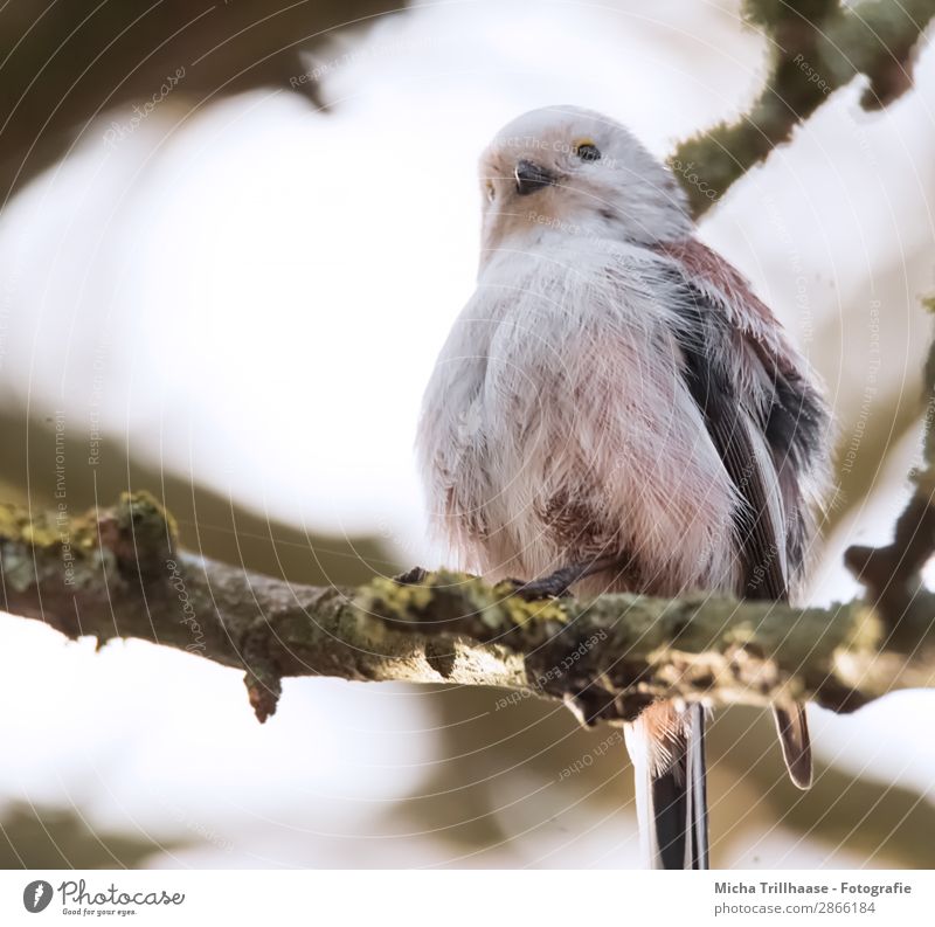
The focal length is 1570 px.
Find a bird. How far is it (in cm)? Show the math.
Location: (621, 421)
Edges: (545, 111), (708, 865)
Size in pixels = sqrt((708 - 545)^2 + (865 - 111)^2) = 771 px
Actual size ≈ 10.0 cm
Depth = focal length * actual size / size in pixels = 1570 * 10.0 / 771 = 20.4 cm
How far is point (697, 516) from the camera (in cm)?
19.9
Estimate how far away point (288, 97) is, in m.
0.209
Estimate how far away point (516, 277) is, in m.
0.205
